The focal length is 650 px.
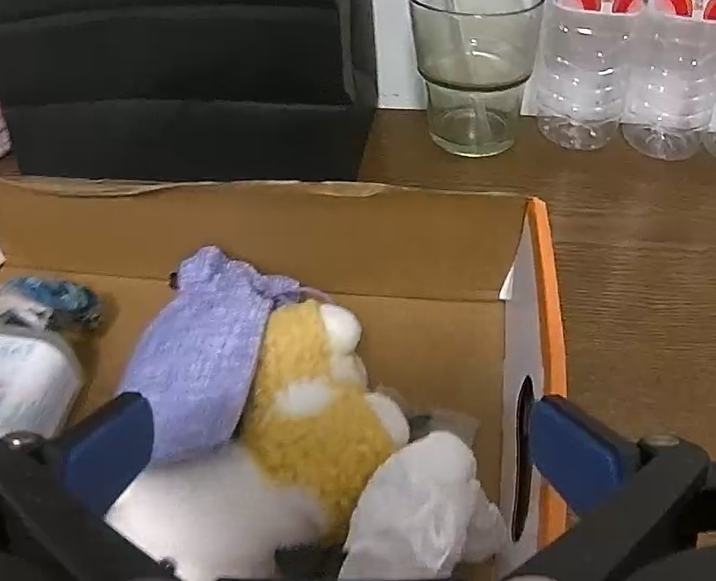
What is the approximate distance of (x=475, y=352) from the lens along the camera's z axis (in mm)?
321

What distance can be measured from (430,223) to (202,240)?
0.400 feet

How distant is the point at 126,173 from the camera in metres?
0.437

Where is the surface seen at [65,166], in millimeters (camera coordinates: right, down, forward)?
(-216, -89, 442)

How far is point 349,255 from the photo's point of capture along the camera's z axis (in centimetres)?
33.2

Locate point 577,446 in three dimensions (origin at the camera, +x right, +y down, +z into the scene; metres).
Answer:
(0.040, 0.029, 0.112)

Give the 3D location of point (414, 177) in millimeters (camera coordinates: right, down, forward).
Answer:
(38, -76, 433)

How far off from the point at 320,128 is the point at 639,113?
223mm

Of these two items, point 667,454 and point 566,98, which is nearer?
point 667,454

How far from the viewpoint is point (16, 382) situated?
0.874 feet

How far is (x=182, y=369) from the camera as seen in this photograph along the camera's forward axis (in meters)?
0.254

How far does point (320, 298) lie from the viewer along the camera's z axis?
34.7 cm

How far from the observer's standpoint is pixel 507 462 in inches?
10.49

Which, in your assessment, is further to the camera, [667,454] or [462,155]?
[462,155]

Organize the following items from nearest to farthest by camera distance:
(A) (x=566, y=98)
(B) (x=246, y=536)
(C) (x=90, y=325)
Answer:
(B) (x=246, y=536)
(C) (x=90, y=325)
(A) (x=566, y=98)

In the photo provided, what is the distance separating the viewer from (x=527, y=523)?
21.1 cm

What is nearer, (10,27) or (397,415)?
(397,415)

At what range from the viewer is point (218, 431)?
226 millimetres

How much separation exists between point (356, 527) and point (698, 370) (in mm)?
203

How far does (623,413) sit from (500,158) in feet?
0.698

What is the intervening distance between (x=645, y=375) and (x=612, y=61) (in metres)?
0.208

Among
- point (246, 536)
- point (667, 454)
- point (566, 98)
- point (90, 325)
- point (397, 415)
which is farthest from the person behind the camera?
point (566, 98)

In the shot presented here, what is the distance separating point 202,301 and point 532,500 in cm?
16.8
